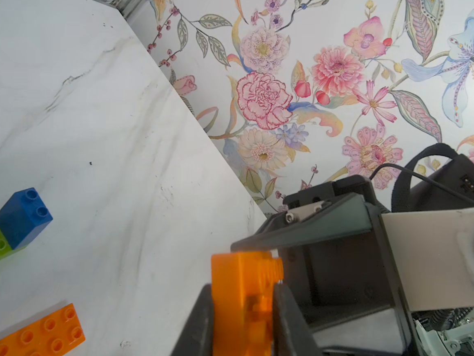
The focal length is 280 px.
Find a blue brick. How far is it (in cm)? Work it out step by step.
Position in the image: (22, 218)
Edges: (1, 231), (44, 204)
Size in pixels = sqrt((44 - 1)^2 + (231 - 204)^2) = 51 px
Actual size ≈ 4.4 cm
Depth = focal length * actual size / size in pixels = 280 * 4.4 / 51 = 24.2 cm
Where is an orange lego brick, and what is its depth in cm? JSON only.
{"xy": [22, 354], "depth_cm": 19.8}
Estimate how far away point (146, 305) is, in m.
0.305
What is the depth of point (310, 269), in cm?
16.9
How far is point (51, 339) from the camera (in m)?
0.215
